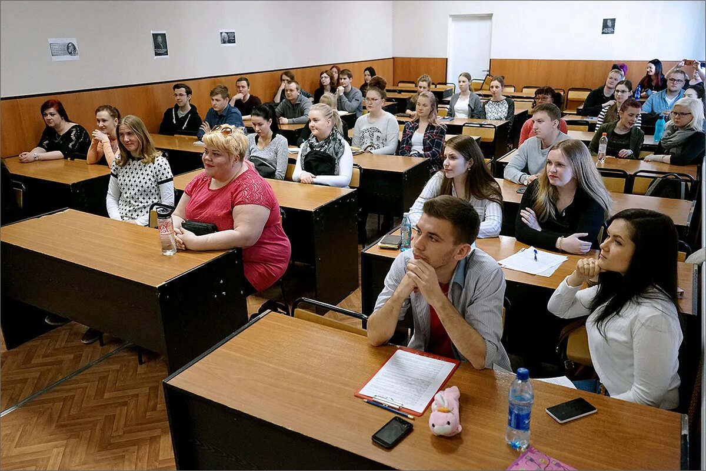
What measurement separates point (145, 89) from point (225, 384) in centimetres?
612

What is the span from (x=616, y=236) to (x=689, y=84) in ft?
27.4

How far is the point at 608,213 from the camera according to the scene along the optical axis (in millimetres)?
3080

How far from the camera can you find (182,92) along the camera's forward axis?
6.75 metres

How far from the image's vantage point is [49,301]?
301cm

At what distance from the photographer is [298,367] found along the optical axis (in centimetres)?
184

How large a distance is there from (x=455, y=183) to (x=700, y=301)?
4.83ft

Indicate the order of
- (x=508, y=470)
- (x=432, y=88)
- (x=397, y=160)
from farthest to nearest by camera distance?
(x=432, y=88) > (x=397, y=160) > (x=508, y=470)

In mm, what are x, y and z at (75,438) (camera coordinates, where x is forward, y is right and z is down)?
(2668, -1411, 1035)

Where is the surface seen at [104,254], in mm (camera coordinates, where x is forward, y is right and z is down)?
(2781, -1318, 100)

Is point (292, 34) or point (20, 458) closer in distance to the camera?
point (20, 458)

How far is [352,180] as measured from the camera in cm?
455

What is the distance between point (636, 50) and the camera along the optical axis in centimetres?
1064

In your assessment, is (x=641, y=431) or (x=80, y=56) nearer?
(x=641, y=431)

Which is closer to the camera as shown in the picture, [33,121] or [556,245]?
[556,245]

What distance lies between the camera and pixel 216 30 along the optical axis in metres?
7.82

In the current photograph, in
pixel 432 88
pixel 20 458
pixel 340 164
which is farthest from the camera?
pixel 432 88

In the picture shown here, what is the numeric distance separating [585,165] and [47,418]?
10.8 ft

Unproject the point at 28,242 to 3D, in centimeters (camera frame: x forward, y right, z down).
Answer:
(297, -184, 4)

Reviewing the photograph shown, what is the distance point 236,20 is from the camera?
814cm

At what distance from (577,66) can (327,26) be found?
5.41m

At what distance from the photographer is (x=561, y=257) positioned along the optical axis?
2877 mm

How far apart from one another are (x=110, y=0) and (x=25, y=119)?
1.80 meters
